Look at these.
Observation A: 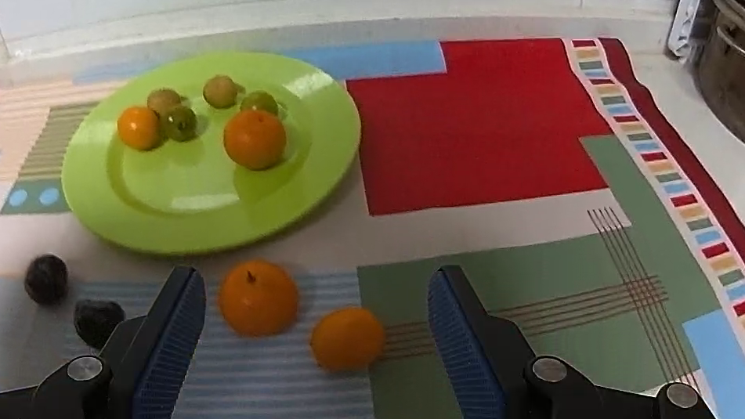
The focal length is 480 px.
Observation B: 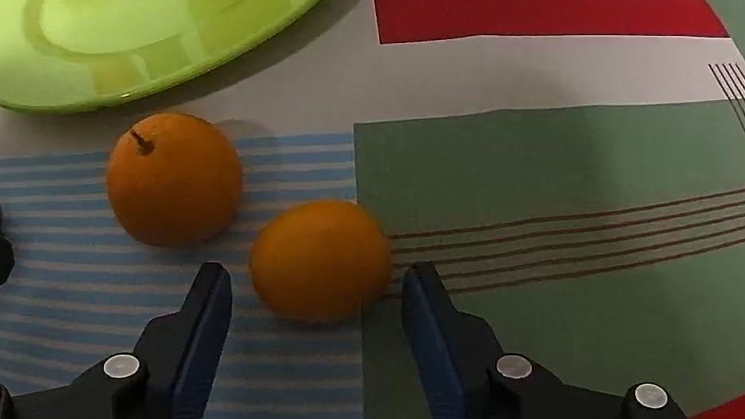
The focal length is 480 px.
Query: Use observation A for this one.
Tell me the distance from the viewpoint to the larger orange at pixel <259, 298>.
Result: 21.9 centimeters
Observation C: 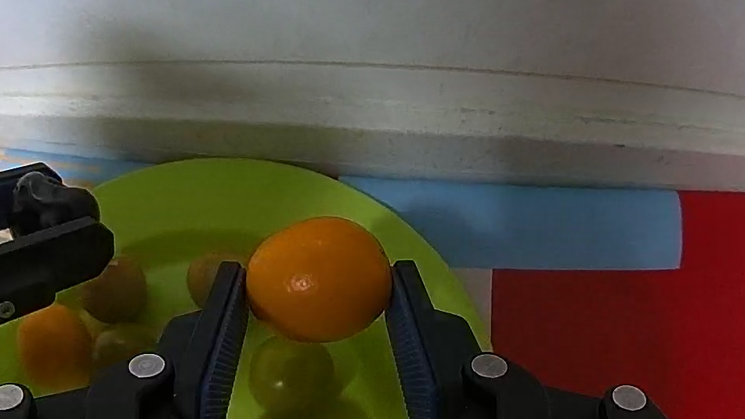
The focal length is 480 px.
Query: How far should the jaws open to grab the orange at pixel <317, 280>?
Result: 3.3 centimeters
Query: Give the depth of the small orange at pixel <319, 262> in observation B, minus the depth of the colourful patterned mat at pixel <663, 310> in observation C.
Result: -4.3 centimeters
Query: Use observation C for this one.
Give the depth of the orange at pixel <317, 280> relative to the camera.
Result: 10.0 centimeters
